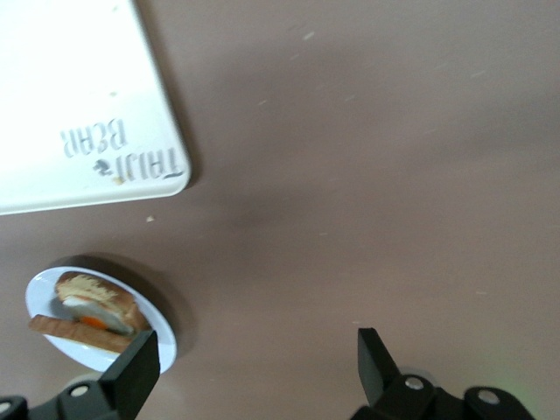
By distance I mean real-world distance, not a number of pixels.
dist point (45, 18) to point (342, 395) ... 57.0 centimetres
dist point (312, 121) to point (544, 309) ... 31.4 centimetres
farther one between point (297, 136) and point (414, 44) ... Point (297, 136)
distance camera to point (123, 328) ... 42.8 centimetres
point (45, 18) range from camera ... 30.1 centimetres
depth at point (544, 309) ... 35.4 centimetres
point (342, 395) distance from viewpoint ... 49.6 centimetres
